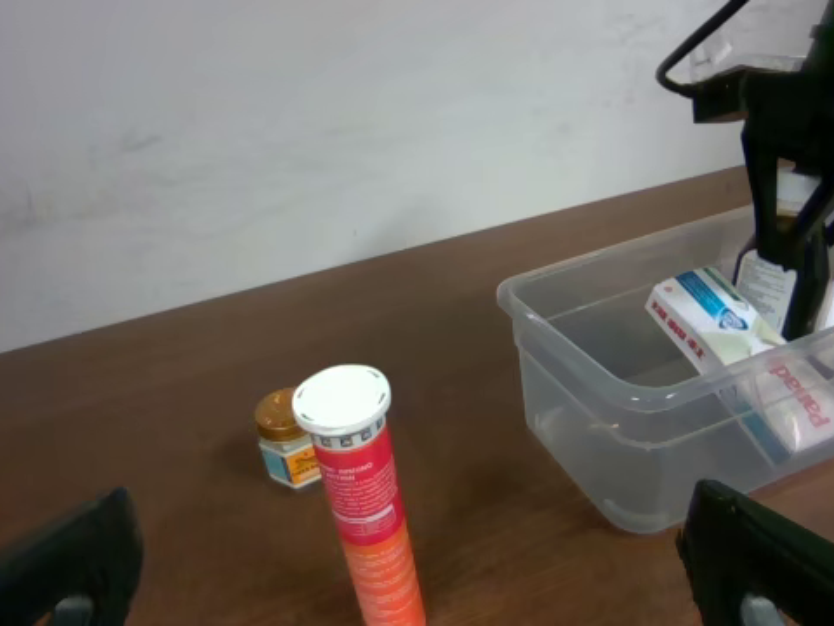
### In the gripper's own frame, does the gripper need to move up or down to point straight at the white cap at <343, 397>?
It's down in the gripper's frame.

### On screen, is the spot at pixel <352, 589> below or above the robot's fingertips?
In the image, the spot at pixel <352, 589> is below the robot's fingertips.

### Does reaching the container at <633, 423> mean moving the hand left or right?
Right for the container at <633, 423>.

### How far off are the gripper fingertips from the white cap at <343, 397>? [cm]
It's 9.2 cm.

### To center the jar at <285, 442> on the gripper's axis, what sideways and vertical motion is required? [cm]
It's 7.6 cm to the left and 14.1 cm down in the gripper's frame.

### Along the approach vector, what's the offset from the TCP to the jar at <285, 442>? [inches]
7.6 in from the fingertips.

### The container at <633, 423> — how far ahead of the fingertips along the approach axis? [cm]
Approximately 12.9 cm.

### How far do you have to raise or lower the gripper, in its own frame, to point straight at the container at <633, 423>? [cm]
The gripper should go 7.8 cm down.

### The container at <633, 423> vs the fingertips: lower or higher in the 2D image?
In the 2D image, the container at <633, 423> appears higher than the fingertips.

